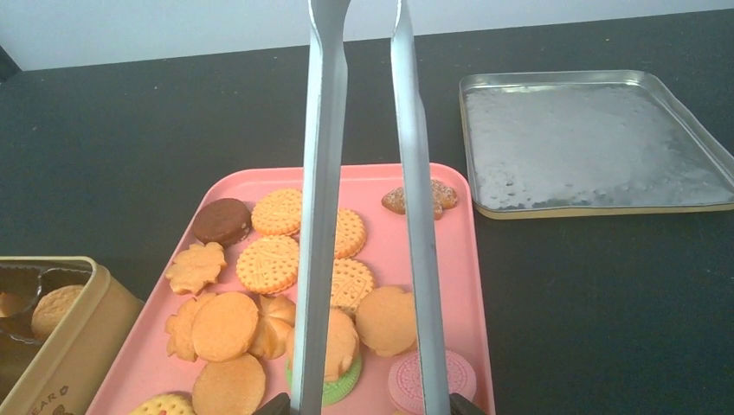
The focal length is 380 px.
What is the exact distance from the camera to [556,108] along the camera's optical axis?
0.35 meters

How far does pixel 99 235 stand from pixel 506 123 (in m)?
0.38

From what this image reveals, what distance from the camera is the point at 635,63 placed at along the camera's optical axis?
392mm

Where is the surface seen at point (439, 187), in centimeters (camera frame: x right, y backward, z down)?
(5.9, -29.0, -1.7)

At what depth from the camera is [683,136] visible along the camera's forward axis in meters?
0.30

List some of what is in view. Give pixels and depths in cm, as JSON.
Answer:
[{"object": "silver tray", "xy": [589, 137], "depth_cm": 31.4}, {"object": "cookies", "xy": [268, 263], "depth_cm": 26.0}, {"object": "black table", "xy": [131, 146], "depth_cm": 41.8}, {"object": "gold tin", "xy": [77, 341], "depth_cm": 20.7}, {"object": "pink tray", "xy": [456, 268], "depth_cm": 24.7}]

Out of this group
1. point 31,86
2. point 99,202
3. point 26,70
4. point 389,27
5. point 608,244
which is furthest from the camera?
point 26,70

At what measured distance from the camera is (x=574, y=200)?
0.27 m

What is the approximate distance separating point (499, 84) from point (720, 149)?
18.6 centimetres

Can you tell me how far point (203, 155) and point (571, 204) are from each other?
0.34m

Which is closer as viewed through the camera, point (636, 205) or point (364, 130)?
point (636, 205)

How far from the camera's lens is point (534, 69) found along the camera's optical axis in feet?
1.35

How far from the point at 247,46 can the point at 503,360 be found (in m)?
0.58

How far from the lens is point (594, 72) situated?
0.37 meters

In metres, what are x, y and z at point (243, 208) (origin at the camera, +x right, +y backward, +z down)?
(-0.093, -0.294, 0.000)

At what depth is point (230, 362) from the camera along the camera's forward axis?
8.60 inches

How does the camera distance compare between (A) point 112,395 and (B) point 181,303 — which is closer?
(A) point 112,395

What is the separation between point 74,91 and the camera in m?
0.55
